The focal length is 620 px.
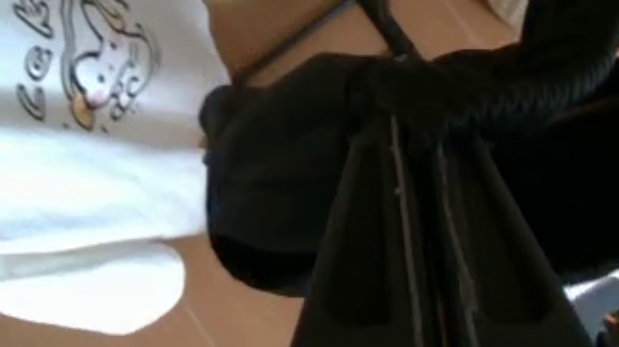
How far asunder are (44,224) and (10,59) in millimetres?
133

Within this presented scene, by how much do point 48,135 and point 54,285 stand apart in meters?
0.111

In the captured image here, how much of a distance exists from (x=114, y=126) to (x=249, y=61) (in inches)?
28.00

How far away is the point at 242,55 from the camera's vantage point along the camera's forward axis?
1.402 metres

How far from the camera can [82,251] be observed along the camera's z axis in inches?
19.91

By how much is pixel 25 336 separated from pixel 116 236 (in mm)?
1098

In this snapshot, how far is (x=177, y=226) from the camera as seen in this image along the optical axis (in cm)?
67.6

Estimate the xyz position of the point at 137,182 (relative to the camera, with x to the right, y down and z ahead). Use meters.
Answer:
(-0.157, 0.008, 0.590)

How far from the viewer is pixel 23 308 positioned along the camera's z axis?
446 millimetres

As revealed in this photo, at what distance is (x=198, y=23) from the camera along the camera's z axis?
39.65 inches

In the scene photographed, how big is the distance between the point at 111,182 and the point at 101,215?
33mm

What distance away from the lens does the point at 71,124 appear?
62.1cm

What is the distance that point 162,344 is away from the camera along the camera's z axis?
1434mm

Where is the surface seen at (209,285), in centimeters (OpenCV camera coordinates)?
(-22.2, 25.1, 143.1)

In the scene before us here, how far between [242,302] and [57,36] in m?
0.953

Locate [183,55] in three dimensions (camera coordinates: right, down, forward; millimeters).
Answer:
(-169, -161, 856)

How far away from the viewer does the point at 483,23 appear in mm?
1322

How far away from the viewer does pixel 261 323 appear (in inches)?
55.20
